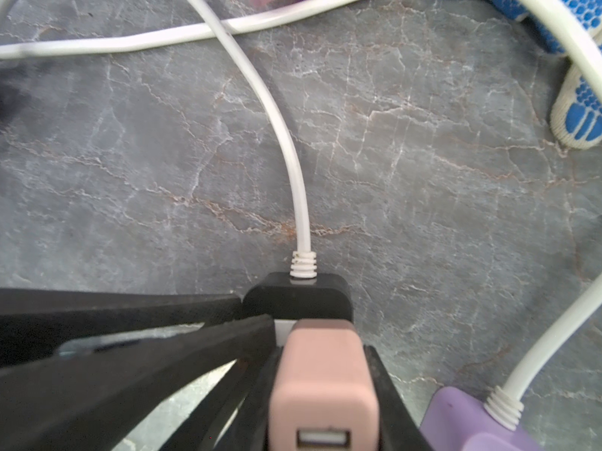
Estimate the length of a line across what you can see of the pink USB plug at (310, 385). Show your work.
Actual size ≈ 2.5 cm
Edge pixels: (274, 385), (373, 385)
Size in the image = 373 − 274 = 99 px
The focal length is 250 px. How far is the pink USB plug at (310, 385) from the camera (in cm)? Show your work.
Distance from the camera = focal length × actual size / size in the image = 250 × 2.5 / 99 = 6.3 cm
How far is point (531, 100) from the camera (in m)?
0.140
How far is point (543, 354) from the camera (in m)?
0.121
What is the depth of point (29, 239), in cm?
15.0
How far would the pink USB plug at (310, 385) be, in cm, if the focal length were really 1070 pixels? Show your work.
Distance from the camera = focal length × actual size / size in the image = 1070 × 2.5 / 99 = 27.0 cm
